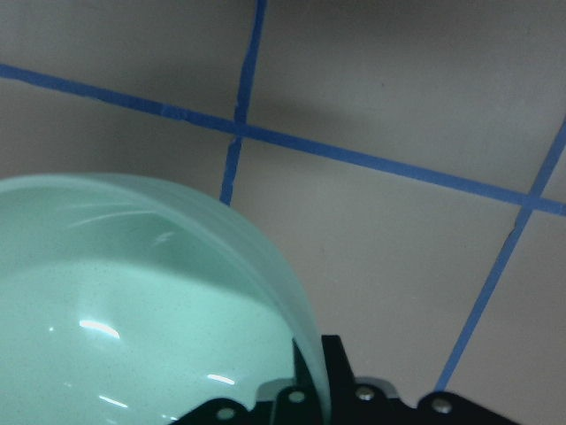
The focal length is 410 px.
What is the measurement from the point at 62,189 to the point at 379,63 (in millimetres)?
225

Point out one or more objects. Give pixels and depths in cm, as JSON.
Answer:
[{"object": "green bowl", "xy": [133, 301], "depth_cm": 18.1}]

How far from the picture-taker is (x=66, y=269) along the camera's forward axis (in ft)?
0.57

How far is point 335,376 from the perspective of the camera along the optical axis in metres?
0.13

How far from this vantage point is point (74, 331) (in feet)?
0.58

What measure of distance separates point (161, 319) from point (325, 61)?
20.9cm

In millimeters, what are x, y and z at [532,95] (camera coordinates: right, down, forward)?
(177, -85, 292)

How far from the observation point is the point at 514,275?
346 millimetres

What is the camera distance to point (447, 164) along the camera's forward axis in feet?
1.03

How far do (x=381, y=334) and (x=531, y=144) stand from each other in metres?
0.20

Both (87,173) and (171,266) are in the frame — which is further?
(87,173)

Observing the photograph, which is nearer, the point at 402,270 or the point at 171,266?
the point at 171,266

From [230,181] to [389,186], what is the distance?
0.418 feet

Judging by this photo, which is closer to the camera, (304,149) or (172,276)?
(172,276)

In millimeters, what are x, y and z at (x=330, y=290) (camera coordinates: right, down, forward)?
(40, 68, 365)

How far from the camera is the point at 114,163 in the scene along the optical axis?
33.4cm

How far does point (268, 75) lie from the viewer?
300 millimetres

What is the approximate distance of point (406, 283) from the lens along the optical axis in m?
0.36
